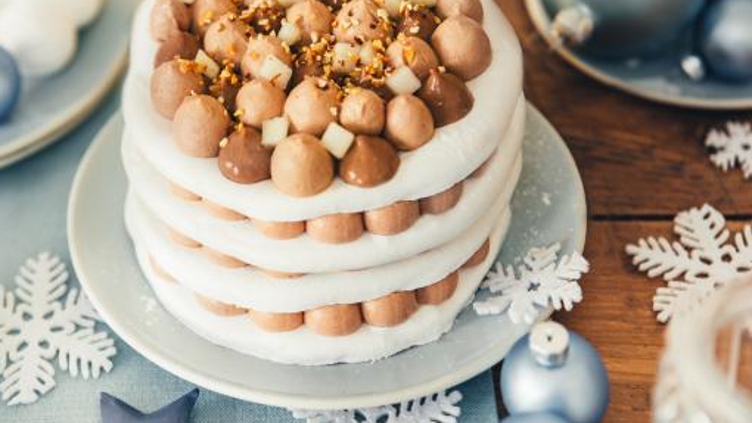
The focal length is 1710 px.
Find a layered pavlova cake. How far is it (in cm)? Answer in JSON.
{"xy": [322, 142], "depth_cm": 81.8}
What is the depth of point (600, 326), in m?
0.911
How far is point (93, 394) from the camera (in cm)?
89.4
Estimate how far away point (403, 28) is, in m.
0.865
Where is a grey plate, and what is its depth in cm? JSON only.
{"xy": [338, 380], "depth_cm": 86.0}
